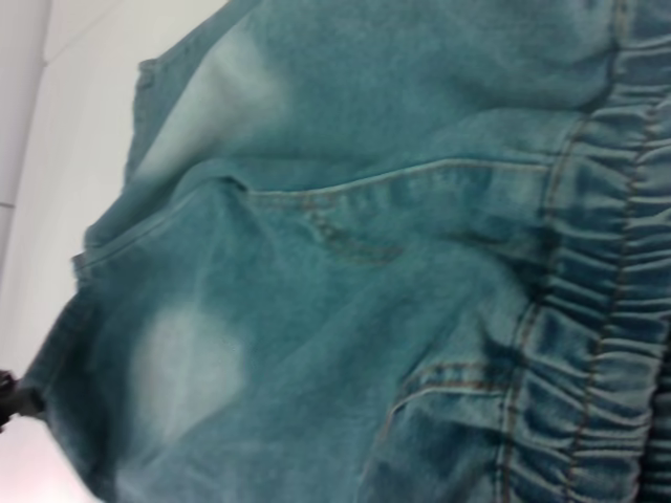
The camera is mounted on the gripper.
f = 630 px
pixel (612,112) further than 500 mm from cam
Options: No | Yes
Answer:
No
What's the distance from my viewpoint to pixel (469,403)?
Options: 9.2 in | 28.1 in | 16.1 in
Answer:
9.2 in
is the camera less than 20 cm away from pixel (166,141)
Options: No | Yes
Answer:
No
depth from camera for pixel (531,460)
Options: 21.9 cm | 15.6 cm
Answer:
21.9 cm
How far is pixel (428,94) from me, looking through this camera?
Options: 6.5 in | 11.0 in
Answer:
11.0 in
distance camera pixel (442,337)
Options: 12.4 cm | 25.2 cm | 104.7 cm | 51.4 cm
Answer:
25.2 cm
